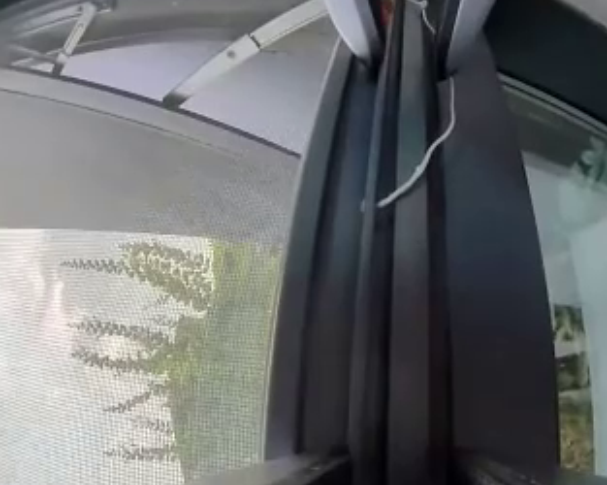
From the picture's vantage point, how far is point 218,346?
1.369 feet

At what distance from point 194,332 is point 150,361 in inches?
2.97

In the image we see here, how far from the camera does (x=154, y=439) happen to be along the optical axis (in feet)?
1.163

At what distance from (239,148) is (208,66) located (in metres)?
0.152

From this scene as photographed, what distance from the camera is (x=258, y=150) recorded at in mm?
568

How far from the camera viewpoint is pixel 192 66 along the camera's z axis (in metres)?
0.454

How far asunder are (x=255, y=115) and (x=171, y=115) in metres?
0.142

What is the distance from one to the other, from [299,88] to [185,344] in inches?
17.62

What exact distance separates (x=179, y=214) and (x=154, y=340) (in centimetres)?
19.5

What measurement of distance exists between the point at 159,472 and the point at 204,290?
264 millimetres

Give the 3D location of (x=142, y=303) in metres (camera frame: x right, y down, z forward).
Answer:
(-0.239, 0.079, 0.432)

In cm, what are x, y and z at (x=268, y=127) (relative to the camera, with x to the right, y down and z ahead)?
(-7.0, -21.3, 56.8)

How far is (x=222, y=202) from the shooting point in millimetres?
516

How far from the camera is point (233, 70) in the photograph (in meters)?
0.467

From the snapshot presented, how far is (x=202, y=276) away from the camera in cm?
46.0

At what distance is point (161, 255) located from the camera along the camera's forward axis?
0.467m

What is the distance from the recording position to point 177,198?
0.503 metres

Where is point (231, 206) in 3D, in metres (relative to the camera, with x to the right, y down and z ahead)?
(-0.119, -0.060, 0.516)
